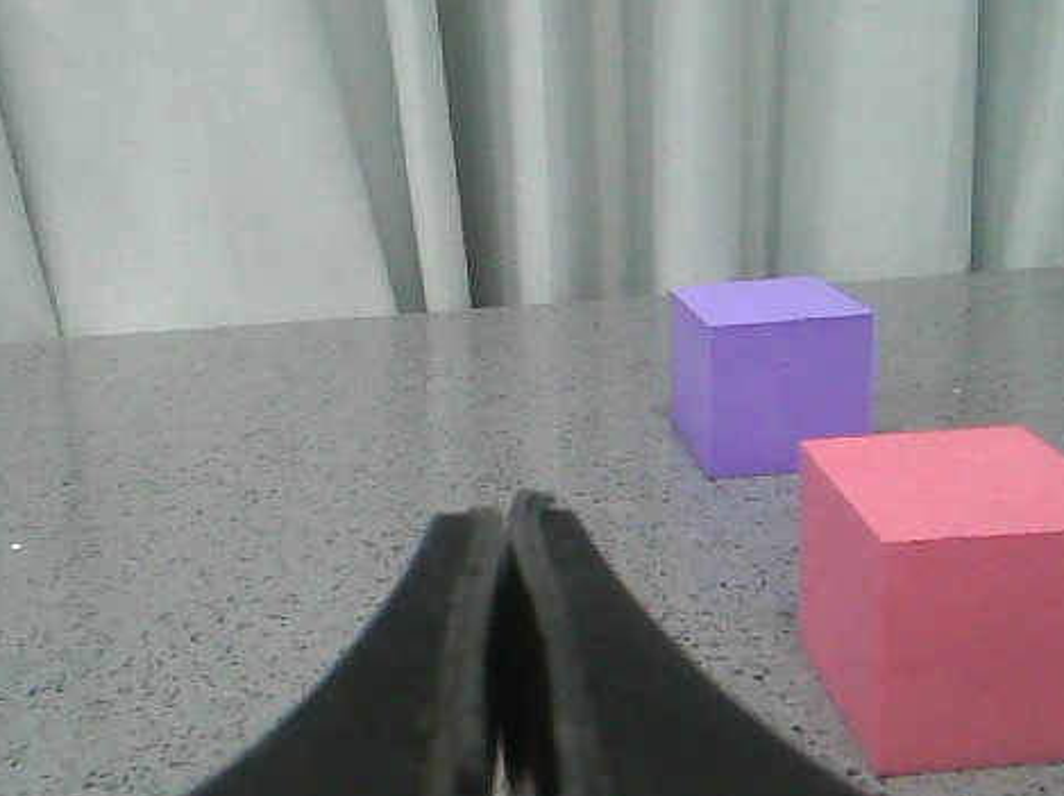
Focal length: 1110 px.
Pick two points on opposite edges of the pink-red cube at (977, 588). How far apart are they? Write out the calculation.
True span ~ 8.2 cm
Opposite edges: (968, 429), (989, 766)
Span in the image = sqrt((989 - 968)**2 + (766 - 429)**2) = 338 px
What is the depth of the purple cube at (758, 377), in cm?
43.3
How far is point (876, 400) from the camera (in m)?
0.486
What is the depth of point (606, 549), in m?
0.367
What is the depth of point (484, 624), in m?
0.089
